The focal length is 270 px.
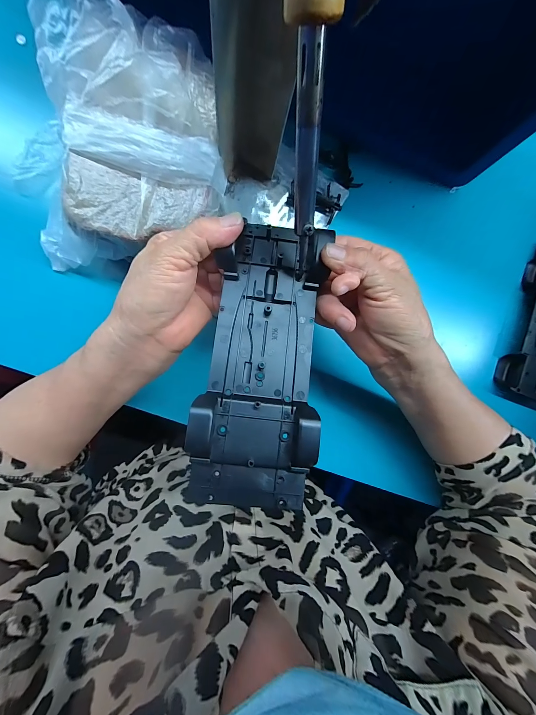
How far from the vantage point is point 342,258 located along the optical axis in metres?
0.176

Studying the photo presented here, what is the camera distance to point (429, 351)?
198 millimetres

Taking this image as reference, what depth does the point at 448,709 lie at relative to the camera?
0.154m

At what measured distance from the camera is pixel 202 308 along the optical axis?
212 mm

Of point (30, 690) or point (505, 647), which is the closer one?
point (30, 690)

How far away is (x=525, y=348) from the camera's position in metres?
0.316

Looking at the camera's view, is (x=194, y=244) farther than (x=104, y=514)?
No

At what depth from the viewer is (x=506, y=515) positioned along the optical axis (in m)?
0.239

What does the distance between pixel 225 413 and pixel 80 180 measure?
0.218 metres

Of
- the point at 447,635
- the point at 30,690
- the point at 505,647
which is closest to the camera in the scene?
the point at 30,690

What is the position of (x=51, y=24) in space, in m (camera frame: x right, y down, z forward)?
(-0.155, -0.238, 0.191)

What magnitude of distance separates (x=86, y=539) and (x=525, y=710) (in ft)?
0.978

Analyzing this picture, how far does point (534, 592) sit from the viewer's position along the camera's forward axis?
201 mm

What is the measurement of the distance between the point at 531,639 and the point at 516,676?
0.027m

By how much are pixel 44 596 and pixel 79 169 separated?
30.1cm

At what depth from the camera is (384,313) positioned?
0.185 meters

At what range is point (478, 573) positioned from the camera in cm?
21.6

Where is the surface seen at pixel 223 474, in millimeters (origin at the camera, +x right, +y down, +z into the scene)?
(-28, 74, 168)

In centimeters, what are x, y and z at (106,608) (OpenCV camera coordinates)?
(-10.5, 16.3, 17.4)

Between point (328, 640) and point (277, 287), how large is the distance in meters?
0.221

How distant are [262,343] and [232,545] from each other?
0.177m

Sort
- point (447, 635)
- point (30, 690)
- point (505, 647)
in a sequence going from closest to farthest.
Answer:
1. point (30, 690)
2. point (505, 647)
3. point (447, 635)

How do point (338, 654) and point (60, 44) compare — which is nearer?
point (338, 654)
